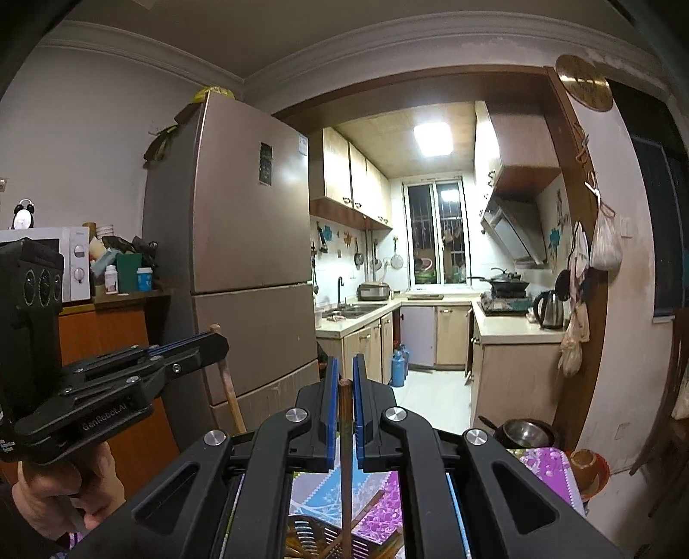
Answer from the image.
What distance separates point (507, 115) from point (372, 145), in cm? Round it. 144 centimetres
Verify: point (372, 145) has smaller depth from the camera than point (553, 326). no
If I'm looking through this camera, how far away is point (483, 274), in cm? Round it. 284 centimetres
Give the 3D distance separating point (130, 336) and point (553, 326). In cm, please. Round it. 192 centimetres
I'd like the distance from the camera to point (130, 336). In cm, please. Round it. 67 centimetres
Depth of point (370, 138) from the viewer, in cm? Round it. 210 centimetres
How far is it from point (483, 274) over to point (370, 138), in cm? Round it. 199 centimetres
